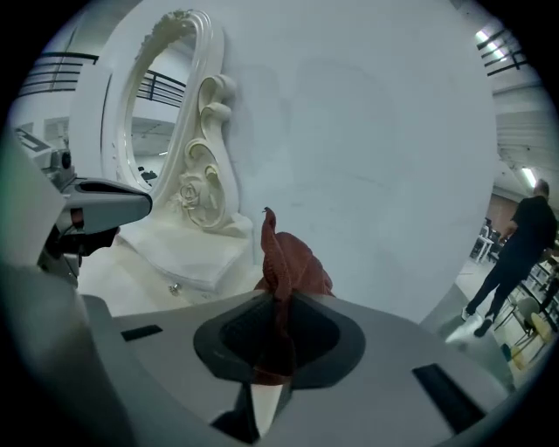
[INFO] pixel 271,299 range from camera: 89 mm.
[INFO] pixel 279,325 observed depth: 96 mm.
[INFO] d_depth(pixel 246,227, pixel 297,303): 187 mm.
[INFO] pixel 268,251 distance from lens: 104 mm.
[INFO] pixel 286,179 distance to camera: 233 mm.
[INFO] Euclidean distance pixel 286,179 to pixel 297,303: 201 mm.
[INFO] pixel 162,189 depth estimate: 262 mm.
